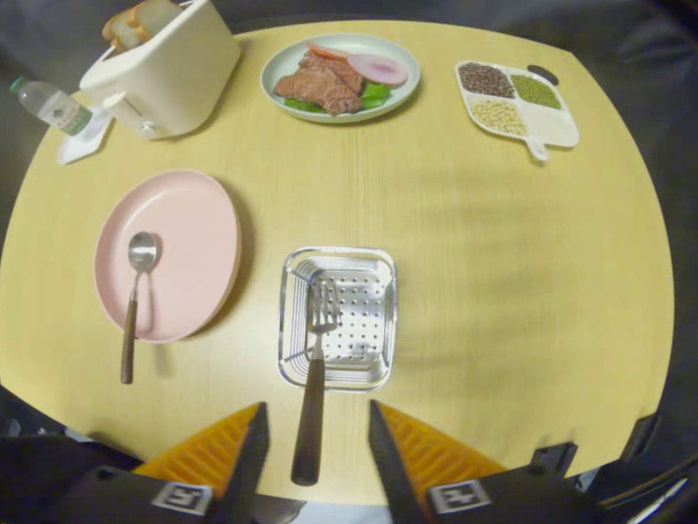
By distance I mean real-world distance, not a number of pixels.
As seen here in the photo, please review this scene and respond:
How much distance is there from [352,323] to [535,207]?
24.7 centimetres

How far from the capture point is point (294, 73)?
0.353m

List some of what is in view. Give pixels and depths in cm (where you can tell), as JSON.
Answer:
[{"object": "table", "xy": [477, 289], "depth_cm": 30.0}, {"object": "wire cutlery holder", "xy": [338, 318]}, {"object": "toaster", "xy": [169, 73], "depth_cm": 25.8}, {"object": "fork", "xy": [314, 378]}, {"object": "pink plate", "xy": [184, 240], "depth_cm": 33.3}, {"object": "spoon", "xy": [136, 300], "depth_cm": 29.7}]

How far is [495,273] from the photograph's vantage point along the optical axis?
0.302 metres

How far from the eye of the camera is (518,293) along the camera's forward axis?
295 mm

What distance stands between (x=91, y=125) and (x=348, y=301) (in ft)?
1.886

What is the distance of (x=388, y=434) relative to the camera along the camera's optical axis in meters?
0.108

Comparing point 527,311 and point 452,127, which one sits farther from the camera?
point 452,127

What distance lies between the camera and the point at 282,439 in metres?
0.279

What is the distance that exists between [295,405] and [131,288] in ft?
0.821

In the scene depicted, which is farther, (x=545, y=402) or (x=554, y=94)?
(x=554, y=94)

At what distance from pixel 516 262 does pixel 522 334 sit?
84 millimetres

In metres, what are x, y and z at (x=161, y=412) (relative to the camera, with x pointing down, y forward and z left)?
(0.200, 0.292, 0.219)

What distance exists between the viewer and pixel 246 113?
0.375 m

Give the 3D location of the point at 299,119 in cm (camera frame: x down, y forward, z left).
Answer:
(-20.5, 36.3, 5.8)

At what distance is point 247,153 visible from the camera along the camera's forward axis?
1.176ft

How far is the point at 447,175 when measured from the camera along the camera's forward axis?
1.082ft

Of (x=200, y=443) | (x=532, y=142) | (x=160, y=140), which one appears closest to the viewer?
(x=200, y=443)
